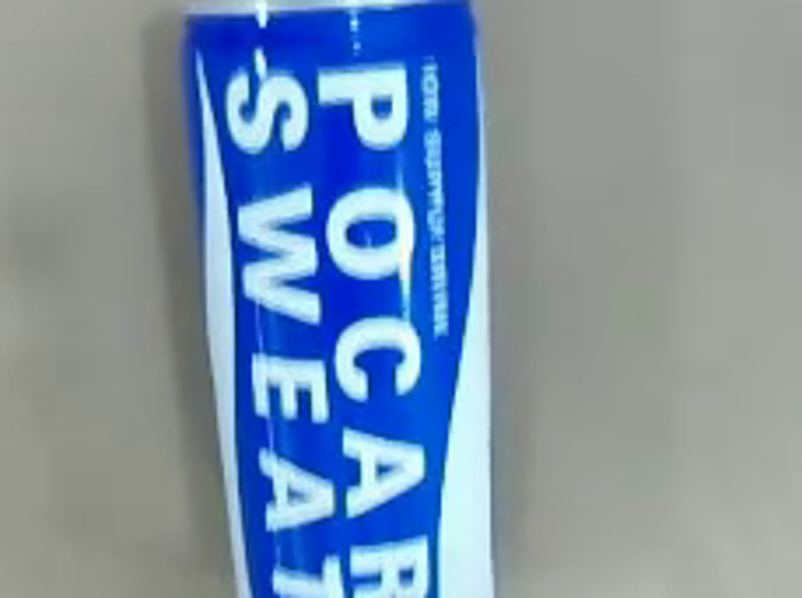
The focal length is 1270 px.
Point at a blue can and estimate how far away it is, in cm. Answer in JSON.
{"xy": [334, 92], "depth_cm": 19.3}
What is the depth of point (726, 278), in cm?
25.6
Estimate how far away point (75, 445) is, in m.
0.270
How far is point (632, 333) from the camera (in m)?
0.260
